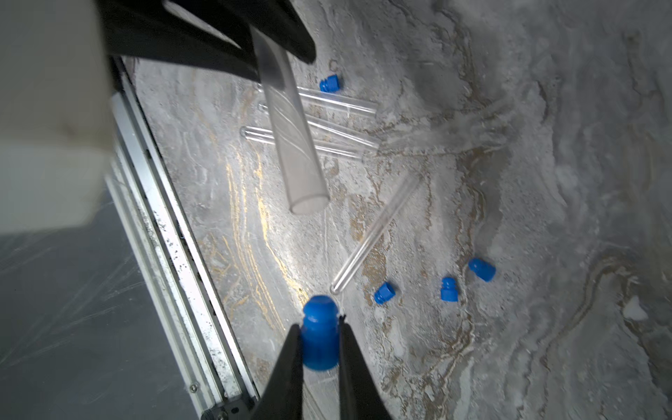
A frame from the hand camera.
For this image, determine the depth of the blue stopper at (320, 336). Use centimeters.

8.4 cm

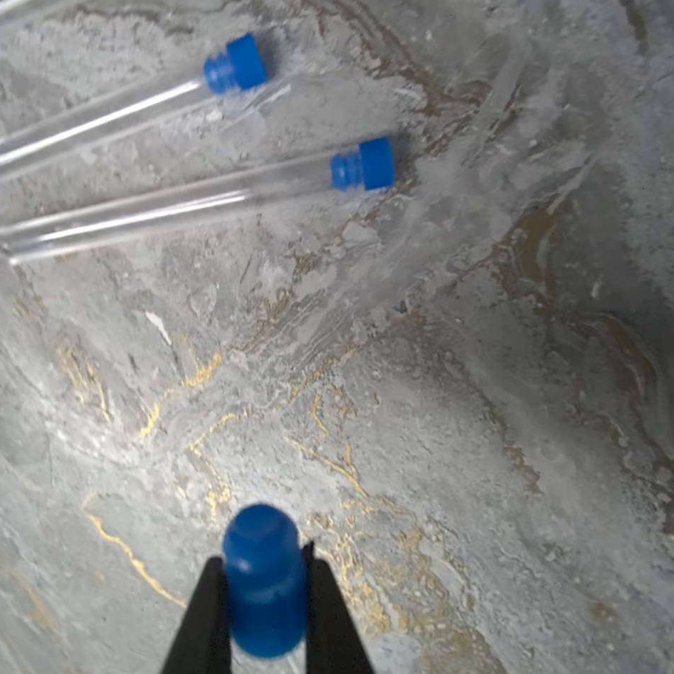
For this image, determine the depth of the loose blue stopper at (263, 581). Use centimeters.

8.1 cm

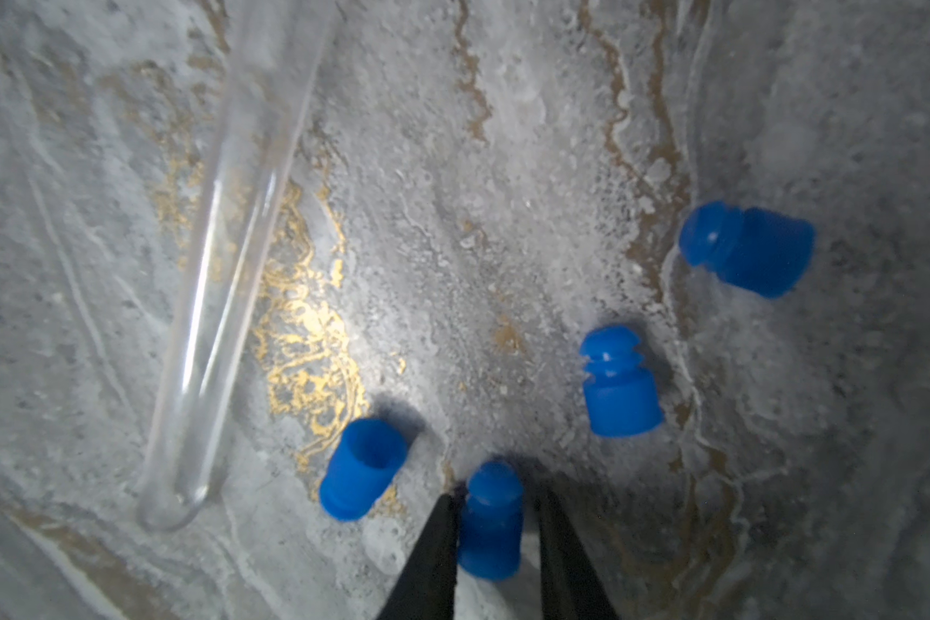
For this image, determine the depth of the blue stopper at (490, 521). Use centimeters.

8.4 cm

